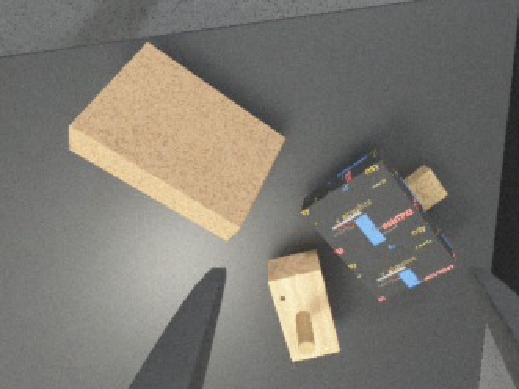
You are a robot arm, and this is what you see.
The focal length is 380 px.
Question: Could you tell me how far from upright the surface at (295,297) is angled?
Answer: approx. 90°

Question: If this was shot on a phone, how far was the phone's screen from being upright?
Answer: approx. 71°

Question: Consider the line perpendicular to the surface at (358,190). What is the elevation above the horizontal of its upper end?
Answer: approx. 76°

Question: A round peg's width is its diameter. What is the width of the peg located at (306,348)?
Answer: approx. 0.8 inches

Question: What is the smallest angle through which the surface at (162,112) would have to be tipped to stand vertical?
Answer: approx. 40°

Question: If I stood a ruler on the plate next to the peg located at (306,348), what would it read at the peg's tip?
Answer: approx. 2.5 inches

